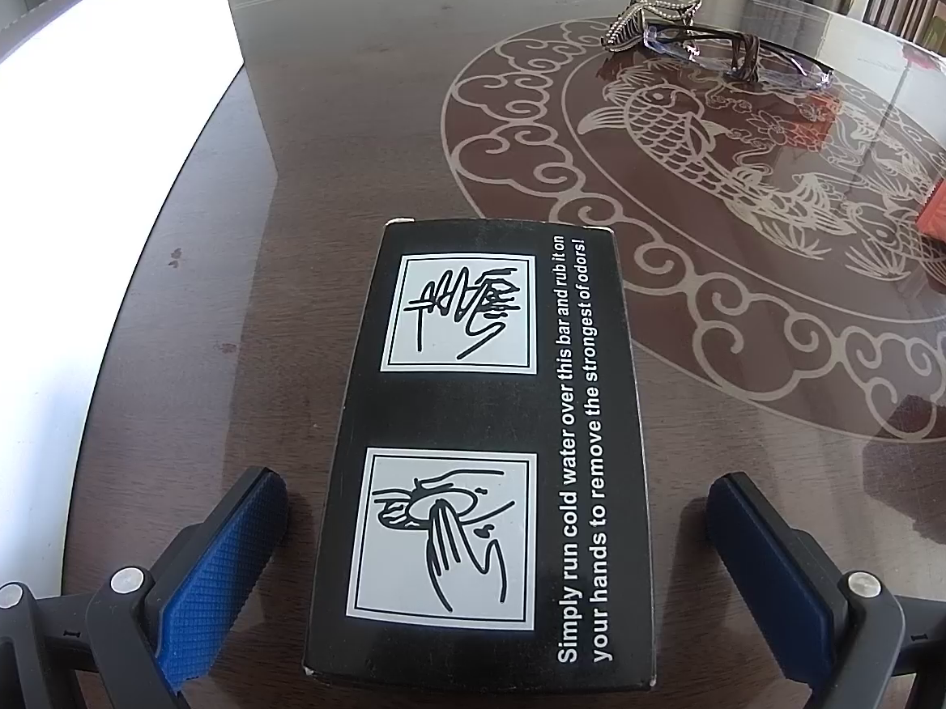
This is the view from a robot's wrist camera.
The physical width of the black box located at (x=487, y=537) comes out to 5.6 cm.
